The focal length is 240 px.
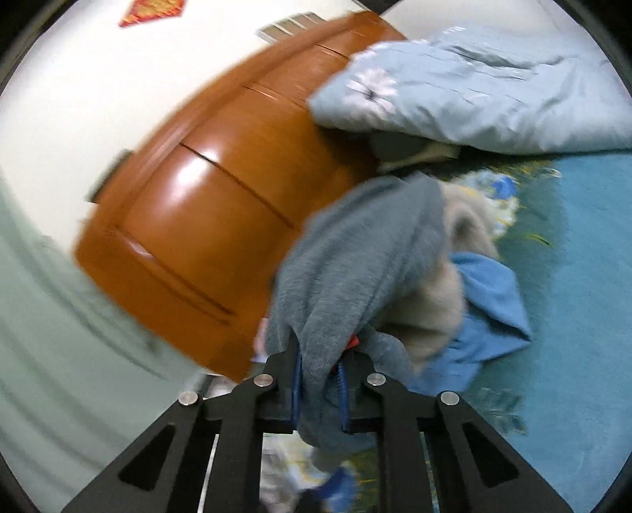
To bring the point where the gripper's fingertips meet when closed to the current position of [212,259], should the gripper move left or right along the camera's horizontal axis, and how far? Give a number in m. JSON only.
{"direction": "left", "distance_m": 0.224}

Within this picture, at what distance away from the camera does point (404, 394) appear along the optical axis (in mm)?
68

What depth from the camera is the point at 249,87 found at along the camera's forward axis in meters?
0.536

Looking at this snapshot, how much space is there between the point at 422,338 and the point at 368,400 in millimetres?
151

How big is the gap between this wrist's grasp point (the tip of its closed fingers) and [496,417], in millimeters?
211

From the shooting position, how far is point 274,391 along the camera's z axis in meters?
0.076

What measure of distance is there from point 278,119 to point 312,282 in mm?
589

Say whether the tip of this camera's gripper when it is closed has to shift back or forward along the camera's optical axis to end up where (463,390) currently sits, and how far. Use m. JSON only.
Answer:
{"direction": "forward", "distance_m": 0.076}

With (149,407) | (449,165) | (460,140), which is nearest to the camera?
(460,140)

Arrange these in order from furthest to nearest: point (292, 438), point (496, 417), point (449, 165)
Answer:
point (449, 165), point (292, 438), point (496, 417)

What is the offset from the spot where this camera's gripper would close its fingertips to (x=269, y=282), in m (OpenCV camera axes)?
(-0.109, -0.011, 0.445)

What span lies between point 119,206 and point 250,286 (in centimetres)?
39.8

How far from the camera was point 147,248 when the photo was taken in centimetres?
44.5

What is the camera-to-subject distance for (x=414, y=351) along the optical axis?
0.204 m

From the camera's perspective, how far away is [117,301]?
1.399ft

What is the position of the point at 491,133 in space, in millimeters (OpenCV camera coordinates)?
(330, -259, 309)

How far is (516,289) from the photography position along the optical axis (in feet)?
0.634

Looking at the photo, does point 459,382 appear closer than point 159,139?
Yes

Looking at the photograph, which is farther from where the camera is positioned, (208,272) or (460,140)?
(208,272)

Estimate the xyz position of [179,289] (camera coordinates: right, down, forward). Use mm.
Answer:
(-295, 37, 471)

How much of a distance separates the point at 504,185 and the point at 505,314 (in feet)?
0.897

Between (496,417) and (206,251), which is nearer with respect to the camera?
(496,417)

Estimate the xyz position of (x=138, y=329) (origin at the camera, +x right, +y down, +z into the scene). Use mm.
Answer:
(-510, 167, 553)

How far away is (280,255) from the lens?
57.6 centimetres

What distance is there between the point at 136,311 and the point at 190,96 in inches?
25.40

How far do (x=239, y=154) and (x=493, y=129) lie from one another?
1.806ft

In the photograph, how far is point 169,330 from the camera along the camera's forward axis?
470mm
